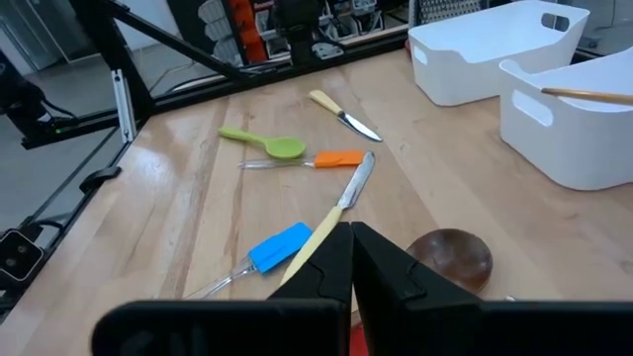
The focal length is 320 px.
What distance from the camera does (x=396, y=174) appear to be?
13.92 inches

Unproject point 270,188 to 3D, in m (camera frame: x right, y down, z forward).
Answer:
(-0.057, 0.009, 0.386)

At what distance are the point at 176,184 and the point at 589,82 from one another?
491 mm

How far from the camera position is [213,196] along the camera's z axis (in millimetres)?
399

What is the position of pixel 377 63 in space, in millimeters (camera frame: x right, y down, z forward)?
(122, -239, 650)

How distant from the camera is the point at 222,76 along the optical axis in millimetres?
717

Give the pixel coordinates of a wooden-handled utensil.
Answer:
[586,96]

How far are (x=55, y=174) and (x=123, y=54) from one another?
2.612 meters

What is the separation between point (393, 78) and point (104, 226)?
1.631ft

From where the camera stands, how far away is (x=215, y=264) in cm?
30.7

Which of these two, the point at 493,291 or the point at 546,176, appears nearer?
the point at 493,291

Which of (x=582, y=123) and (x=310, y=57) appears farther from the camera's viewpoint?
(x=310, y=57)

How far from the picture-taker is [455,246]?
23.8 cm

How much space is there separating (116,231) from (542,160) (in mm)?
469

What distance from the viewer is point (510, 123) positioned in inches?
12.89

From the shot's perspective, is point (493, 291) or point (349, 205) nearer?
point (493, 291)

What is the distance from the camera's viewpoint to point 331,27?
2233 millimetres

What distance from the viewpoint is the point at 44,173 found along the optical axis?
262.6 cm
